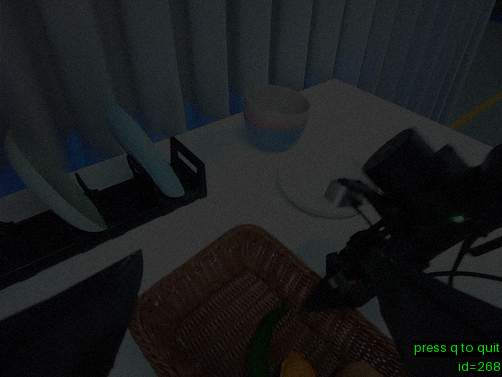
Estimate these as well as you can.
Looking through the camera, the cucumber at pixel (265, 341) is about 0.450 m away.
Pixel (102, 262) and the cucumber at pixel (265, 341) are 0.299 m apart.
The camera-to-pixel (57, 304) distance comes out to 0.077 m.
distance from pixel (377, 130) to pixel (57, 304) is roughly 0.957 m
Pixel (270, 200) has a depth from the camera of 0.713 m.
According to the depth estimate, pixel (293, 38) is 0.968 m from the camera.
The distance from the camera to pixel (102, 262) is 0.578 m.
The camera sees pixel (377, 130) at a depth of 0.945 m.
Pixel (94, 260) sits 0.581 m from the camera.
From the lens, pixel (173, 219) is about 0.658 m away.
